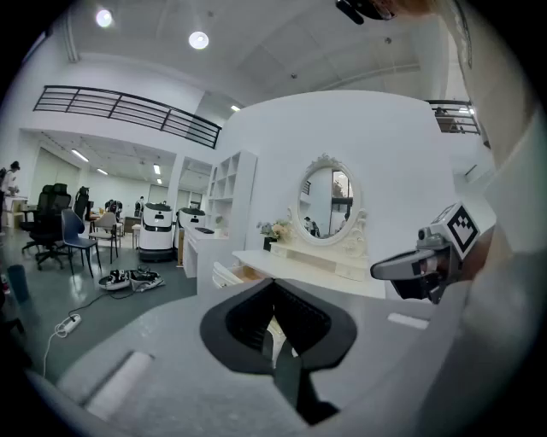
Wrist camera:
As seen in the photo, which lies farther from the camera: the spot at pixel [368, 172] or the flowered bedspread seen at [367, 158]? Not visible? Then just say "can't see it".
can't see it
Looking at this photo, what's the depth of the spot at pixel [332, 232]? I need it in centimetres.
Approximately 90.8 cm.
